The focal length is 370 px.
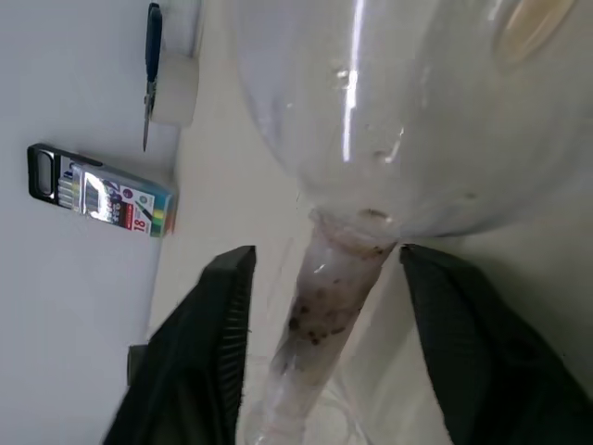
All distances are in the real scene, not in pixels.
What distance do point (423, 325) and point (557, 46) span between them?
75 millimetres

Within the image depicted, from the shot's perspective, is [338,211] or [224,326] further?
[338,211]

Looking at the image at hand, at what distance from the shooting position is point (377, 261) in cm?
9.0

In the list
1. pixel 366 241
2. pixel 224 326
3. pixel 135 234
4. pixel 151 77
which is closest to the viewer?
pixel 224 326

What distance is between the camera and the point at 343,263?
0.299 ft

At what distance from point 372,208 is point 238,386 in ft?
0.170

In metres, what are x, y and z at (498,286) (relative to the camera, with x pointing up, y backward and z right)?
(-0.014, -0.081, 0.046)

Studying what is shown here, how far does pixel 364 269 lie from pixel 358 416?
48mm

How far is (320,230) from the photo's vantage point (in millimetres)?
96

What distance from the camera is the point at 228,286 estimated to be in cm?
7.4

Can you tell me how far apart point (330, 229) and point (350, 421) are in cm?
6.1

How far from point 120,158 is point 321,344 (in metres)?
0.522

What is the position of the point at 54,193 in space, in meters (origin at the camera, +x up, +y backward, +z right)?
(0.041, -0.515, -0.339)

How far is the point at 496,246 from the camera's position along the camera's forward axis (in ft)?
0.272

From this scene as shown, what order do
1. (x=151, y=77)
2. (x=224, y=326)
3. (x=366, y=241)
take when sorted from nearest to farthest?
(x=224, y=326)
(x=366, y=241)
(x=151, y=77)

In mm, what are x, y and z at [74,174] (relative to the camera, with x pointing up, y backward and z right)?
(65, -499, -300)

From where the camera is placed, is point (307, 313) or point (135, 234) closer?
point (307, 313)

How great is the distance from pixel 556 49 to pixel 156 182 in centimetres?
49.6

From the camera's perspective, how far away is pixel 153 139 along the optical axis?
1.740 ft

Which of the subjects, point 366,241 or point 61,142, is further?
point 61,142

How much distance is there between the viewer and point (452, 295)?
7.1 cm

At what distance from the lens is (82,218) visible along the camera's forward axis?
569mm

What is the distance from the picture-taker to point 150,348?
0.066 meters
